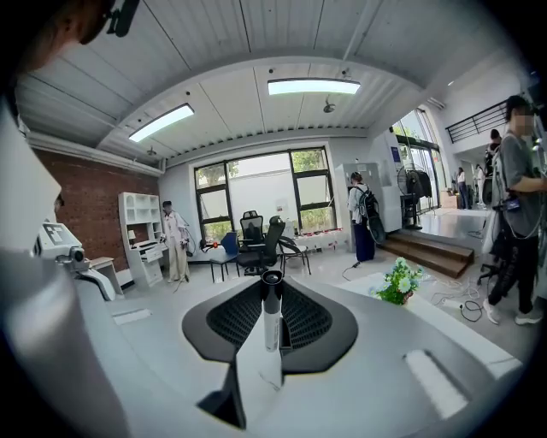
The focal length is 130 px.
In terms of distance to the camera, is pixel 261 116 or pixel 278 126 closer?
pixel 261 116

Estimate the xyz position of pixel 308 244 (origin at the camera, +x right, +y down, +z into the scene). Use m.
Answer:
(0.753, 0.646, 2.665)

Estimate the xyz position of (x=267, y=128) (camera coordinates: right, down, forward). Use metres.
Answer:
(-0.149, -1.889, 2.542)

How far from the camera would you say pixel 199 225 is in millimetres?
3195

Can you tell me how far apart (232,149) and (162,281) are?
3.312 metres

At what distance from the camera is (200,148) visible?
9.123 ft

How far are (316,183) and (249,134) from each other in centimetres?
201.4

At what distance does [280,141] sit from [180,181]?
2784 mm

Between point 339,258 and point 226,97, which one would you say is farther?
point 339,258

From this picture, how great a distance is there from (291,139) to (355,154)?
1.687 m

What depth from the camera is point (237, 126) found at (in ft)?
7.426

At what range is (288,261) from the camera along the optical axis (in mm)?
2494

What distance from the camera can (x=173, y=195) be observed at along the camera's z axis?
295.1cm

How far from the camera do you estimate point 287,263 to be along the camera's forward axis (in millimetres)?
2402

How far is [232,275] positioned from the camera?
7.380 feet

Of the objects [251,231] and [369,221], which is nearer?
[369,221]

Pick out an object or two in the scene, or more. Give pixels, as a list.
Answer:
- pen [271, 318]

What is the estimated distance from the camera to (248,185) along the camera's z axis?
10.383 ft
